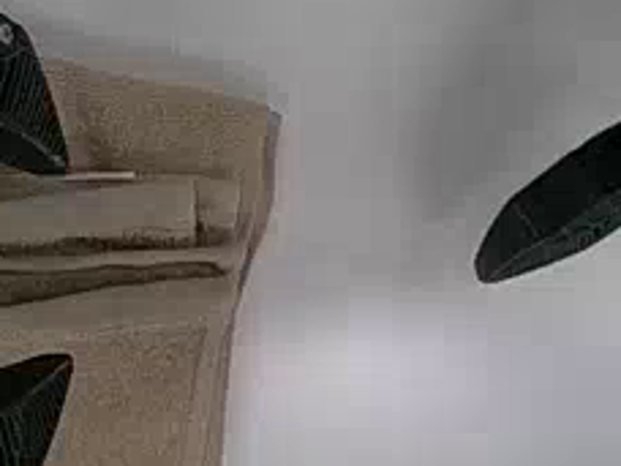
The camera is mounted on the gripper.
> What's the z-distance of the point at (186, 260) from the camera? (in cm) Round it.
25 centimetres from the camera.
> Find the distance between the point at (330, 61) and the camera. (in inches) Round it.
About 11 inches from the camera.
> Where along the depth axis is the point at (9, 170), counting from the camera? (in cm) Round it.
I'd say 22 centimetres.
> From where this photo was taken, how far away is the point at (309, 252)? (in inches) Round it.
The camera is 12 inches from the point at (309, 252).
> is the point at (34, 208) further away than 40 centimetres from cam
no
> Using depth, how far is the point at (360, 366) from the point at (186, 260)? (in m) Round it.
Roughly 0.14 metres in a straight line.
